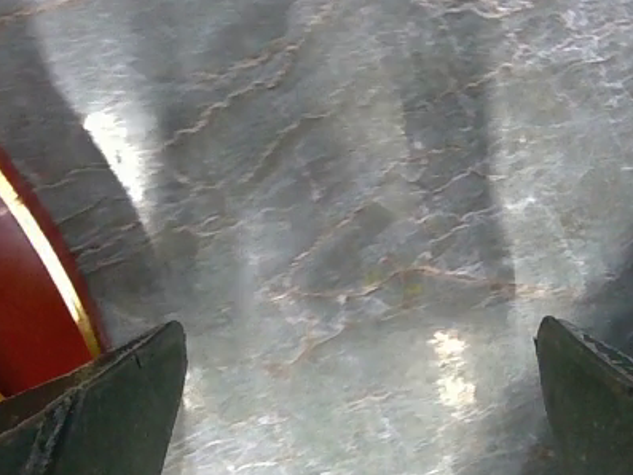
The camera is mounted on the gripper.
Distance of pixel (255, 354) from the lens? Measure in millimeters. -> Somewhere near 165 millimeters.
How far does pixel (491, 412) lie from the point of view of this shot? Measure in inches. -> Approximately 6.8 inches.
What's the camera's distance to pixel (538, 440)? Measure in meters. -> 0.176 meters or so.
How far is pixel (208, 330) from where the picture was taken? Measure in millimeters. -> I'd say 163 millimeters.
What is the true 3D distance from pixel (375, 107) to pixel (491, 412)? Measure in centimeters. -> Roughly 9.1 centimeters in a straight line.
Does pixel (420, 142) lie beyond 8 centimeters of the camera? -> Yes
